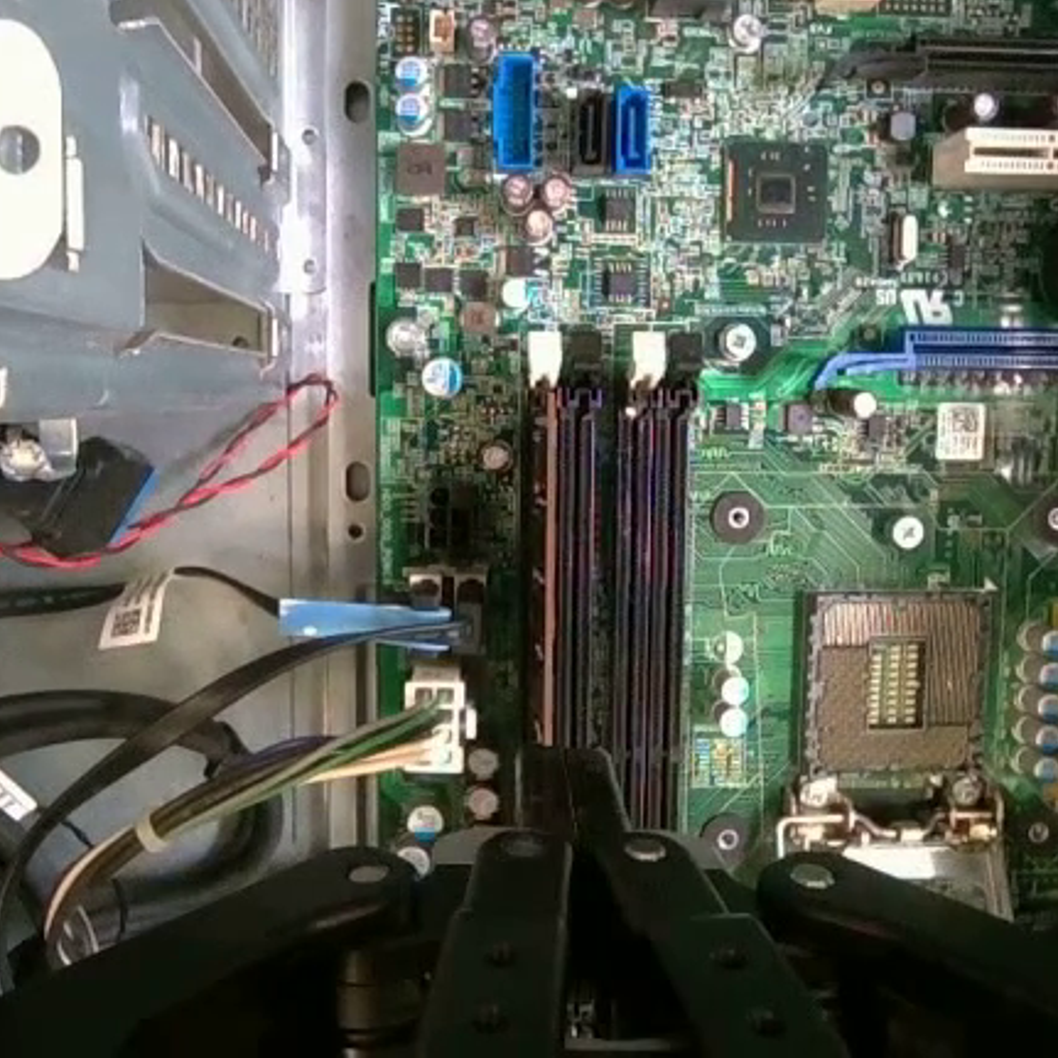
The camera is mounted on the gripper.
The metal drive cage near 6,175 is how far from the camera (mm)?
By my estimate, the metal drive cage near 6,175 is 65 mm from the camera.
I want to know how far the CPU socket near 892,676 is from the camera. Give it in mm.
The CPU socket near 892,676 lies at roughly 221 mm from the camera.
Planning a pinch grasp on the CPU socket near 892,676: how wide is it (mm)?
The physical width of the CPU socket near 892,676 comes out to 41 mm.
